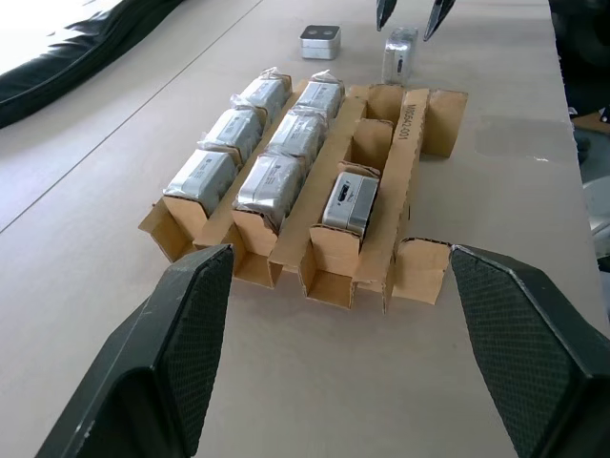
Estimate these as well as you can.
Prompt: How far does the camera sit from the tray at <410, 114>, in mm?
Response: 259mm

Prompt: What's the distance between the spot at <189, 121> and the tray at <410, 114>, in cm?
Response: 20.1cm

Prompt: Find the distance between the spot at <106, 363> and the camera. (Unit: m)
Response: 0.061m

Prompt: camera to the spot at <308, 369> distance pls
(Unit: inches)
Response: 7.3in

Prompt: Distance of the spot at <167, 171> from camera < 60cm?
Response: yes

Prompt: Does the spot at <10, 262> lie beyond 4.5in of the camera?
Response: yes

